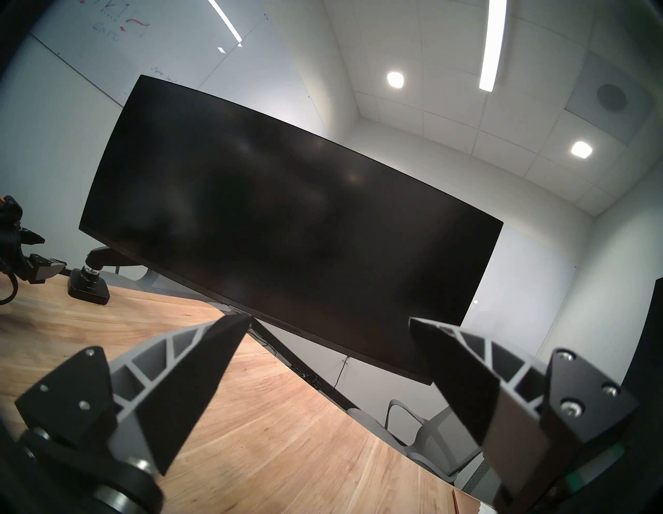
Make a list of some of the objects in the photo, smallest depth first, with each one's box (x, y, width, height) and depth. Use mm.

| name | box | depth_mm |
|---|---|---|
| black curved monitor | [80, 76, 423, 307] | 455 |
| black monitor arm | [68, 246, 70, 59] | 492 |
| gray office chair | [347, 399, 133, 85] | 1182 |
| linear ceiling light | [479, 0, 28, 92] | 1231 |
| whiteboard | [199, 20, 129, 118] | 1925 |
| whiteboard | [461, 225, 114, 130] | 2187 |
| round recessed ceiling light | [387, 72, 17, 17] | 2331 |

